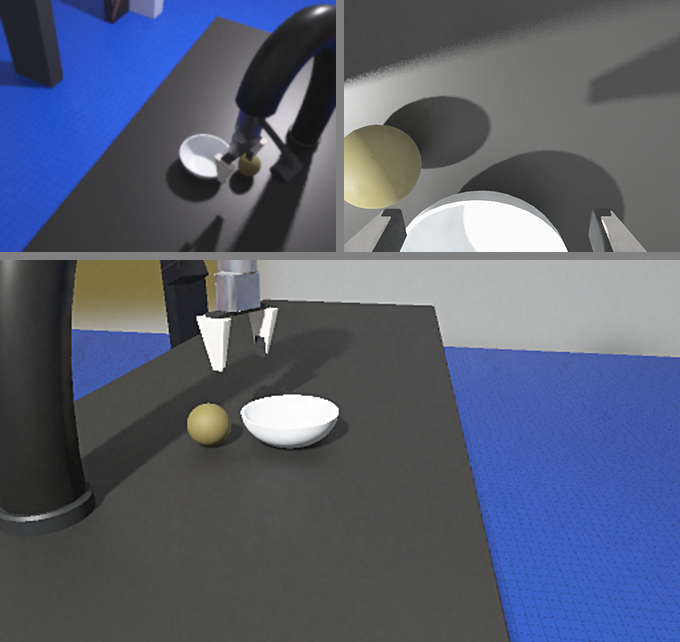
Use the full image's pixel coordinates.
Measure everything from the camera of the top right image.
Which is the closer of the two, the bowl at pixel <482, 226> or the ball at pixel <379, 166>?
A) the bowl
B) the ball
B
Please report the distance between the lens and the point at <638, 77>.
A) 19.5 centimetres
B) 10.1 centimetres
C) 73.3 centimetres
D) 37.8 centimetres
A
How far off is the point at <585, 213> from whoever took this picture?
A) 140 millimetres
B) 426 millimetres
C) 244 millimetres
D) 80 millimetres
C
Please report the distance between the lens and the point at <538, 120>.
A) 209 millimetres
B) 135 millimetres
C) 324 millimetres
A
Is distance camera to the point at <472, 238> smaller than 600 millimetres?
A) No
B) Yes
B
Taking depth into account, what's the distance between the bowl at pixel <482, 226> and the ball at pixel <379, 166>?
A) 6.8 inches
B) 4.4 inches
B
